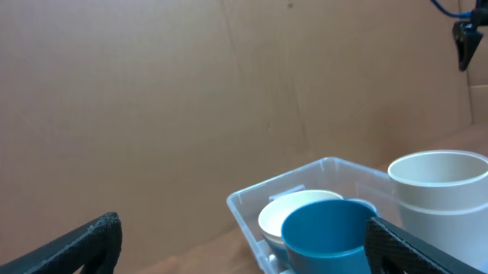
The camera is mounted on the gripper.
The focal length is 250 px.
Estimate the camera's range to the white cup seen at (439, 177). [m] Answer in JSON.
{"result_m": 0.306}
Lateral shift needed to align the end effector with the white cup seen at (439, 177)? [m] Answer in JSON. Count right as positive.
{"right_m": 0.243}
